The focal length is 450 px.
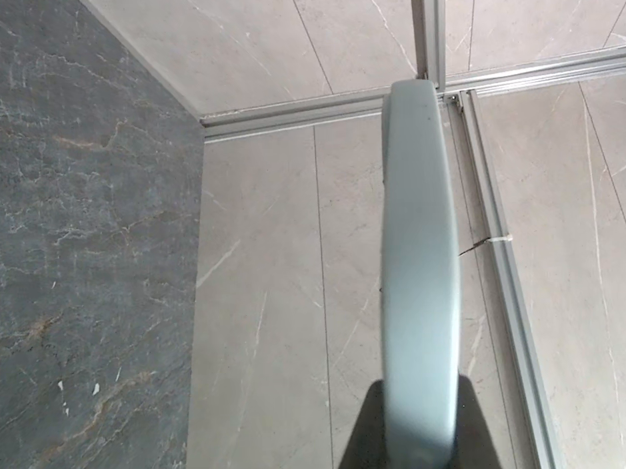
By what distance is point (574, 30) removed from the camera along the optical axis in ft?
2.090

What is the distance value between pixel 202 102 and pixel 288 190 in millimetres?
202

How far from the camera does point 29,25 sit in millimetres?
491

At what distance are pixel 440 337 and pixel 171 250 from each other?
2.189 ft

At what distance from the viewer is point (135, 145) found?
63.9 cm

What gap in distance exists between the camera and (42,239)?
0.495 m

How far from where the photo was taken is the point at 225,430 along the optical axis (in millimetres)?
751

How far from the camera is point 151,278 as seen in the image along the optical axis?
2.128ft

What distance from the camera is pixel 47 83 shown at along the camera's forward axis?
510 millimetres

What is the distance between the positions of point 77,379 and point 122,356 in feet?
0.210

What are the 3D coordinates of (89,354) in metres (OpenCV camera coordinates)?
(-0.212, 0.105, 0.543)

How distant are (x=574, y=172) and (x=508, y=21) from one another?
26.6 centimetres

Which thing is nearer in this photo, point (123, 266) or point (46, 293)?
point (46, 293)

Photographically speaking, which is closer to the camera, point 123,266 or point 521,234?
point 123,266

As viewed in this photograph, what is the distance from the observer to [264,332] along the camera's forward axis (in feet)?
2.534

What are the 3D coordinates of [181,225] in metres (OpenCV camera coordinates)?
(-0.182, -0.020, 0.729)

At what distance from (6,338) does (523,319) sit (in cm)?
58.3

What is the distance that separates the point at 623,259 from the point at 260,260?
0.592 meters

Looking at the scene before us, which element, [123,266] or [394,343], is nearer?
[394,343]

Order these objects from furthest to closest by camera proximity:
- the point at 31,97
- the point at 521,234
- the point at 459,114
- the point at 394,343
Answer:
the point at 459,114 → the point at 521,234 → the point at 31,97 → the point at 394,343

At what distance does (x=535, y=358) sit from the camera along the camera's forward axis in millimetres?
623

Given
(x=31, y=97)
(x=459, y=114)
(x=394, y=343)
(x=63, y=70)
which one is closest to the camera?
(x=394, y=343)

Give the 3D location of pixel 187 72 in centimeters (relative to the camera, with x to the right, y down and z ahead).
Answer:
(-18.9, -24.0, 73.6)
